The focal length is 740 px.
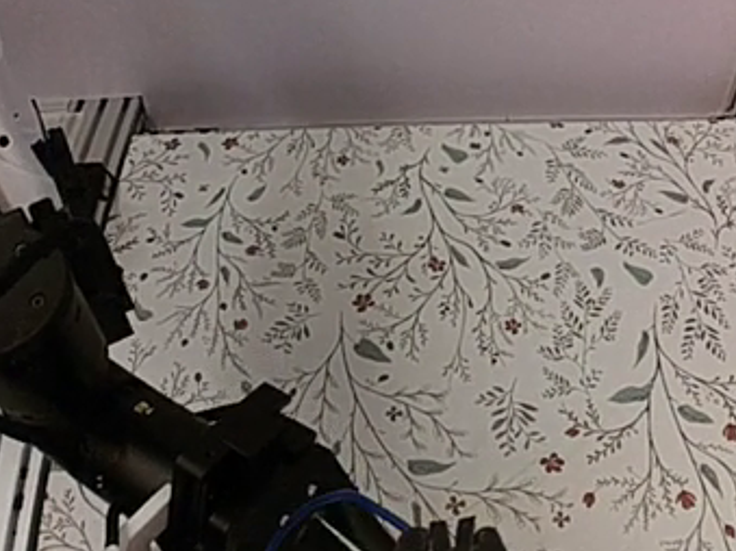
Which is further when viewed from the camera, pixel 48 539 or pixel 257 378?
pixel 257 378

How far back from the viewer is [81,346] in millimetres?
269

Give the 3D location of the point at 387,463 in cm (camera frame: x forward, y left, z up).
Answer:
(53.1, -1.3, -13.8)

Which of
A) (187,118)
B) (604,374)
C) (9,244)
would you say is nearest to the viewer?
(9,244)

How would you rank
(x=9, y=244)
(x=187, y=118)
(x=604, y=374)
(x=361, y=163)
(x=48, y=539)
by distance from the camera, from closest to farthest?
1. (x=9, y=244)
2. (x=48, y=539)
3. (x=604, y=374)
4. (x=361, y=163)
5. (x=187, y=118)

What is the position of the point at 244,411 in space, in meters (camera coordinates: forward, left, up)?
(0.288, 0.049, -0.054)

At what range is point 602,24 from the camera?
2.462 ft

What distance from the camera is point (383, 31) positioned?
759mm

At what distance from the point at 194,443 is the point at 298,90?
1.944 feet

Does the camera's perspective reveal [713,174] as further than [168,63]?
No

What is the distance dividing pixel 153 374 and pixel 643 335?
0.406m

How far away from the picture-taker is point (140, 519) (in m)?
0.255

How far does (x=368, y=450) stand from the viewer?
539mm

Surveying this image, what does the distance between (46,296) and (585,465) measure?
40.9cm

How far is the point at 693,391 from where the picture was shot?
55.6 centimetres

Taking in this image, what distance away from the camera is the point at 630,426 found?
1.776 feet

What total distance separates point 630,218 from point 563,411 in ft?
0.754

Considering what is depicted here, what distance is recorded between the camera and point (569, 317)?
611 mm

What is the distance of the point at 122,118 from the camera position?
0.791m

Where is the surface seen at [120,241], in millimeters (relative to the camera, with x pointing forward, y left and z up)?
(674, 234, 27)

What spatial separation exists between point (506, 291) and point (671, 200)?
21.6cm

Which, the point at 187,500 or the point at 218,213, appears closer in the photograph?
the point at 187,500

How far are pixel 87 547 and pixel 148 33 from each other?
0.530 metres
